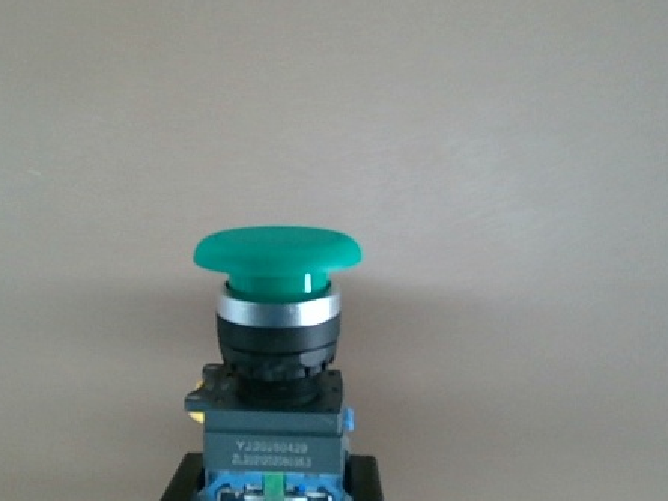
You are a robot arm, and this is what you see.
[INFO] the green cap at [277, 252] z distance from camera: 13.1 cm
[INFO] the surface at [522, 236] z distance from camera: 30.0 cm
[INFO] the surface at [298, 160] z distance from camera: 30.6 cm
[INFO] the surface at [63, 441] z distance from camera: 31.5 cm
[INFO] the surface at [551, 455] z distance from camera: 30.0 cm
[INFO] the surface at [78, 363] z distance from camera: 31.4 cm
